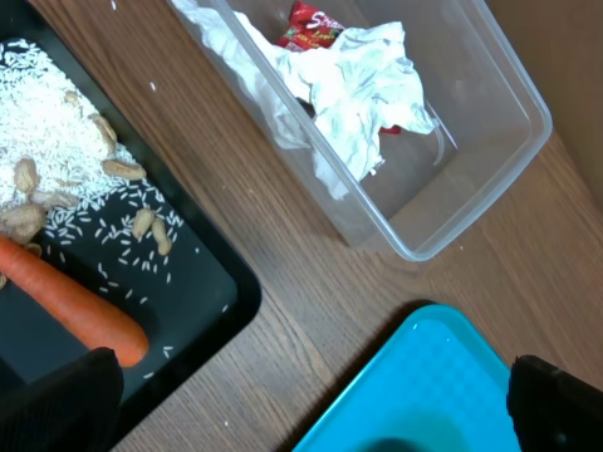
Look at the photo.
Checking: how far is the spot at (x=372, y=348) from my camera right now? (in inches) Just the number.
14.3
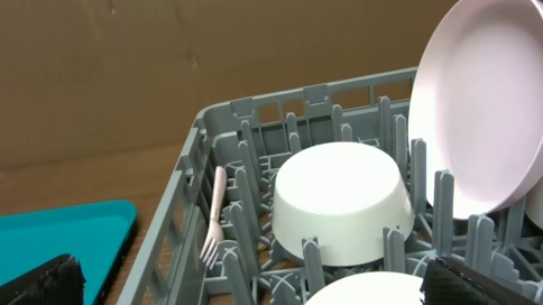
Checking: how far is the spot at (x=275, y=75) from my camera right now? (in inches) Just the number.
23.4
